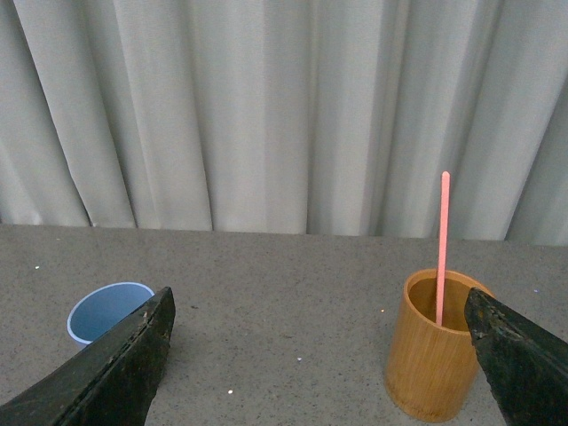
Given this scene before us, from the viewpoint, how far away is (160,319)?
88mm

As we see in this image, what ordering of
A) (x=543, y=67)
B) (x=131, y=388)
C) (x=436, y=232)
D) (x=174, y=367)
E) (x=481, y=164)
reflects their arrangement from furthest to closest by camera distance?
(x=436, y=232)
(x=481, y=164)
(x=543, y=67)
(x=174, y=367)
(x=131, y=388)

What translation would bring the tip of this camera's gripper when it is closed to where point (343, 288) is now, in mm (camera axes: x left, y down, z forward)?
(-78, 81, 410)

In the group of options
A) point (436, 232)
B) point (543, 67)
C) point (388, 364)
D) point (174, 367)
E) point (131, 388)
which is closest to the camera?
point (131, 388)

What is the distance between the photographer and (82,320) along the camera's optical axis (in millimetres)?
315

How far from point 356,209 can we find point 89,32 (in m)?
0.483

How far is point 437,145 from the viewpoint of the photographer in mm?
544

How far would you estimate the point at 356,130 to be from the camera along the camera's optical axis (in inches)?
21.17

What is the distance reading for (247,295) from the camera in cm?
49.8

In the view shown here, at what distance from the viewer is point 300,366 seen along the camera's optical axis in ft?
1.311

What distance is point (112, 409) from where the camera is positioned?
0.071 metres

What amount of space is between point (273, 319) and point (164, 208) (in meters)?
0.293

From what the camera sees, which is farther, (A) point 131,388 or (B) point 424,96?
(B) point 424,96

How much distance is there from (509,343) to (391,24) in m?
0.489

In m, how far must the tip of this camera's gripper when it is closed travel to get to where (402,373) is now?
0.288

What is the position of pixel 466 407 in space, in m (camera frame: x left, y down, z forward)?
(-0.187, 0.195, 0.358)

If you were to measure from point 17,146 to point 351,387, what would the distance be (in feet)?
2.032

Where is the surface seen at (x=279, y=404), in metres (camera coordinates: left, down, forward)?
(0.005, 0.193, 0.362)

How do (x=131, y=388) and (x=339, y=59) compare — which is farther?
(x=339, y=59)

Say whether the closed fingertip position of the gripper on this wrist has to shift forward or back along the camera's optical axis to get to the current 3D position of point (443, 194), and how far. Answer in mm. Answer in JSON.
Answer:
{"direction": "forward", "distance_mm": 235}

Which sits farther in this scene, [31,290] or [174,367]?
[31,290]

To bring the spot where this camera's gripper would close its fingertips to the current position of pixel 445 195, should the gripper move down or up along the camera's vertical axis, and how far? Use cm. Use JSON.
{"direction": "up", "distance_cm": 4.3}

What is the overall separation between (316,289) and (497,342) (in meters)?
0.429

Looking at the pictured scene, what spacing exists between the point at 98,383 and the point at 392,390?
359 millimetres

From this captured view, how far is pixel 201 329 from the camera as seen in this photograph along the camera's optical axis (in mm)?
445

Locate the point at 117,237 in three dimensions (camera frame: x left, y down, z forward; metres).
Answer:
(0.293, 0.035, 0.619)

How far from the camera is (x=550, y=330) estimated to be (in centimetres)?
44.6
